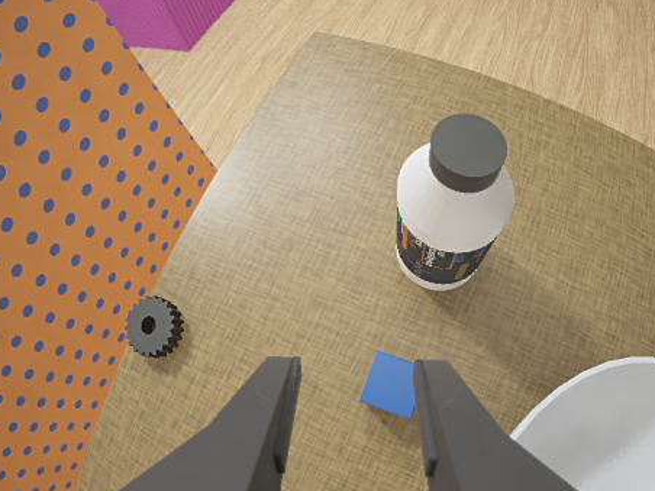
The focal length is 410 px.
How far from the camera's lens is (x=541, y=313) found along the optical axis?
23.0cm

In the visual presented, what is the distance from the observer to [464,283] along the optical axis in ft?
0.802

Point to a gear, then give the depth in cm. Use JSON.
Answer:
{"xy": [145, 322], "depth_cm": 25.8}

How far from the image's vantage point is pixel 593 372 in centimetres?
15.8

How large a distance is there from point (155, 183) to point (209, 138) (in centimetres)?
50.6

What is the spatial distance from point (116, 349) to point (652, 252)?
33.54 inches

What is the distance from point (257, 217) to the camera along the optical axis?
283 millimetres

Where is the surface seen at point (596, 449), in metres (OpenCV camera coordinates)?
(0.165, 0.122, 0.189)

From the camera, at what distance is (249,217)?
284 millimetres

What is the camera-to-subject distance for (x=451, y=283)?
0.230 metres

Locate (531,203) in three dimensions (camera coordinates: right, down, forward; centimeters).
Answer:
(13.9, -3.2, 25.7)

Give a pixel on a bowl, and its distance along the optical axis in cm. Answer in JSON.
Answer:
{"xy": [647, 467], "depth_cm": 17.4}

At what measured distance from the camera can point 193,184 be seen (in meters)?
0.806

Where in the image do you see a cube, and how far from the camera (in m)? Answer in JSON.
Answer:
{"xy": [390, 385], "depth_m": 0.202}

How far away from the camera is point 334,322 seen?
249 mm

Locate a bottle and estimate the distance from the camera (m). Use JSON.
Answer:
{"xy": [452, 202], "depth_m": 0.159}
